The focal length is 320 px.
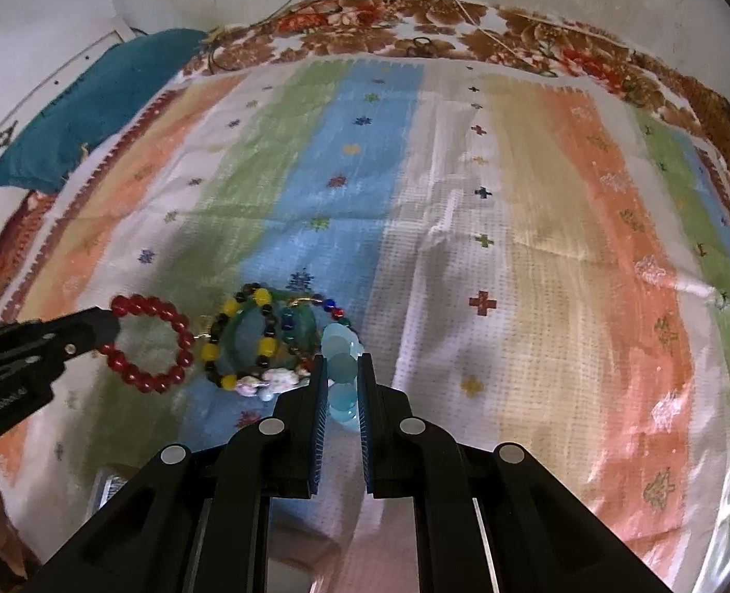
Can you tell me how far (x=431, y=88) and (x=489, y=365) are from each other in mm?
393

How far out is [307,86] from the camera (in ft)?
1.382

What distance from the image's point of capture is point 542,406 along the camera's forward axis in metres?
0.183

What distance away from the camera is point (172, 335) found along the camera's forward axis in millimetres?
237

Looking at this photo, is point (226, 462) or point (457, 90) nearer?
point (226, 462)

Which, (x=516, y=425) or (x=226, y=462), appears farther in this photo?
(x=516, y=425)

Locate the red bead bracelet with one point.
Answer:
(151, 346)

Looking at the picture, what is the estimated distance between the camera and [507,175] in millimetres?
283

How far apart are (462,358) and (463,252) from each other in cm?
8.6

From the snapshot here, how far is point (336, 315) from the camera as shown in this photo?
230 mm

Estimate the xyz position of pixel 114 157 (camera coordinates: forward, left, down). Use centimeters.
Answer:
(43.1, 48.0, -26.8)

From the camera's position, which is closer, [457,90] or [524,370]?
[524,370]

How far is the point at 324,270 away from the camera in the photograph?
0.836 ft

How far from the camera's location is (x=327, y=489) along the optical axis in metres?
0.175

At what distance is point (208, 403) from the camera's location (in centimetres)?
20.8

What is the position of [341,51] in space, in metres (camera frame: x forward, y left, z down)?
(0.494, 0.039, -0.486)

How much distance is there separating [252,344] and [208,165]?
0.263 m

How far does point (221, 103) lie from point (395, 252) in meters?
0.443
